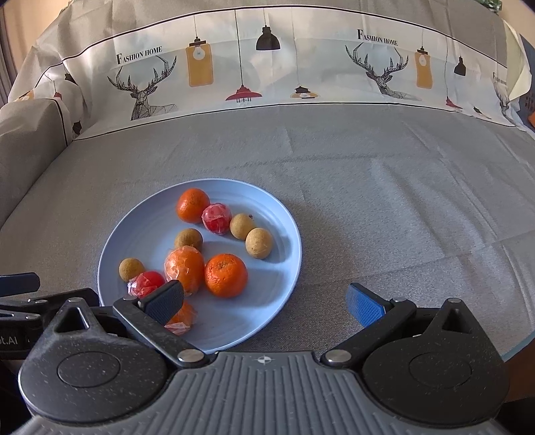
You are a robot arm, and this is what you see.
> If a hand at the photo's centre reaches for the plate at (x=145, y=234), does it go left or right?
left
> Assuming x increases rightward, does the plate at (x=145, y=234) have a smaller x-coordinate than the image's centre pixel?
yes
